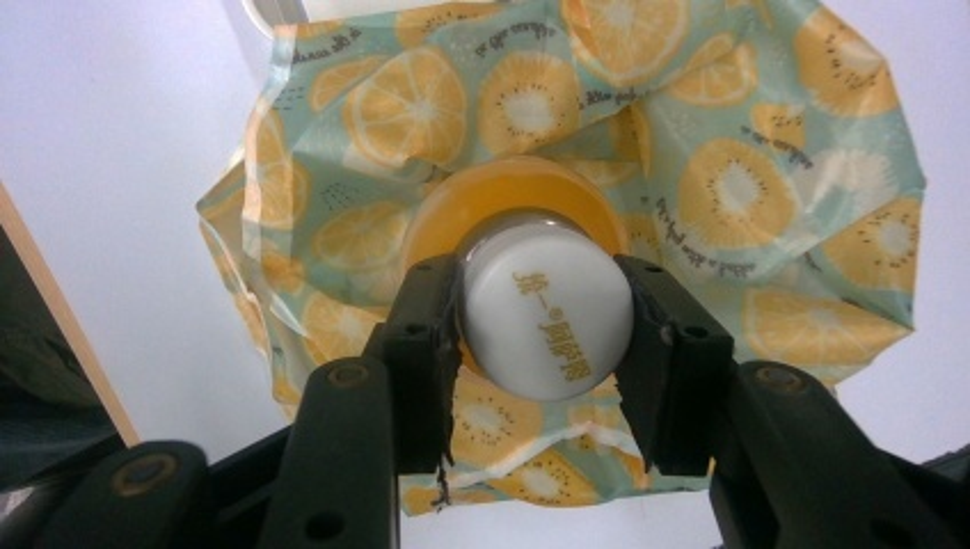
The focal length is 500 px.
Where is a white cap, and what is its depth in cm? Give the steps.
Location: (547, 312)
Opposite edges: (547, 225), (547, 399)
Size in pixels = 399 − 225 = 174 px
Real size ≈ 3.2 cm
Distance = focal length × real size ÷ size in pixels = 500 × 3.2 ÷ 174 = 9.2 cm
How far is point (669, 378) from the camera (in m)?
0.078
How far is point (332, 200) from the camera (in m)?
0.204
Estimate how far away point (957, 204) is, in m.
0.288
